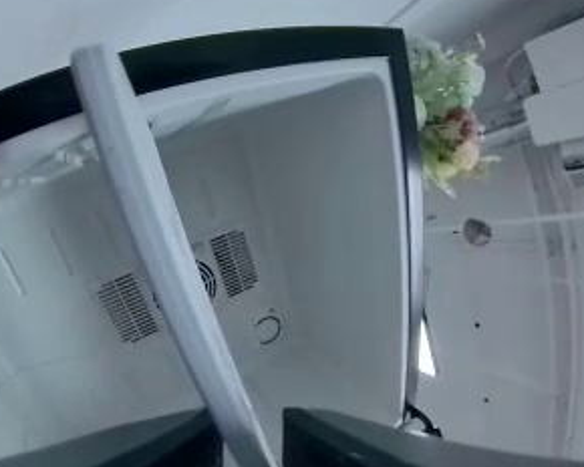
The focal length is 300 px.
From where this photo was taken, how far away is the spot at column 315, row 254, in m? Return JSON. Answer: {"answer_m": 0.32}
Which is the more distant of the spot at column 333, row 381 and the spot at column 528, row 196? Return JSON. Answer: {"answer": "spot at column 528, row 196"}
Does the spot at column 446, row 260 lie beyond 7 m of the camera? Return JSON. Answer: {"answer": false}
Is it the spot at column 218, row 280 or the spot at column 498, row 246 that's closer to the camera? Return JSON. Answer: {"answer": "spot at column 218, row 280"}
